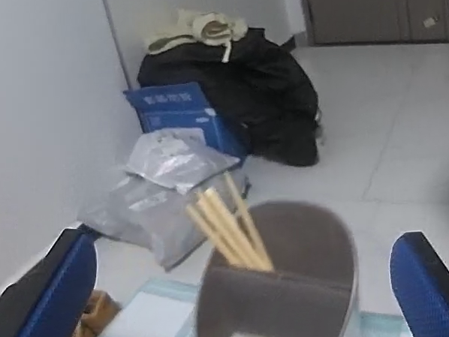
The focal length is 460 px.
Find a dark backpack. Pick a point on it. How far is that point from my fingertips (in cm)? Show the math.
Where the fingertips would meet: pixel (250, 239), depth: about 12.9 cm
Dark backpack: pixel (261, 91), depth: about 142.9 cm
Forward = object depth - fingertip depth = 142.9 - 12.9 = 130.0 cm
Right of the fingertips: about 4.4 cm
Down from the fingertips: about -9.9 cm
Distance = sqrt(forward^2 + right^2 + down^2) = sqrt(130.0^2 + 4.4^2 + (-9.9)^2) = 130.5 cm
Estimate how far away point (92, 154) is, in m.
1.361
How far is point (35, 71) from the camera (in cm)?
117.2
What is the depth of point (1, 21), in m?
1.063
